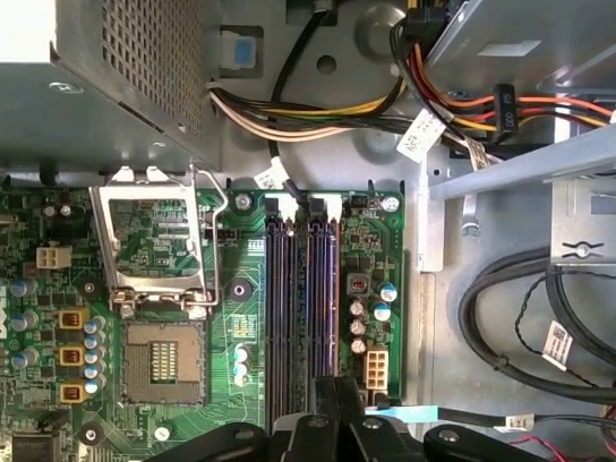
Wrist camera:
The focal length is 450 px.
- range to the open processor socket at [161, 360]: 8.6 inches
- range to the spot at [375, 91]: 9.1 inches
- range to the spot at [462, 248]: 9.3 inches
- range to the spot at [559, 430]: 9.1 inches
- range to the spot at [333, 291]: 7.7 inches
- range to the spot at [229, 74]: 9.1 inches
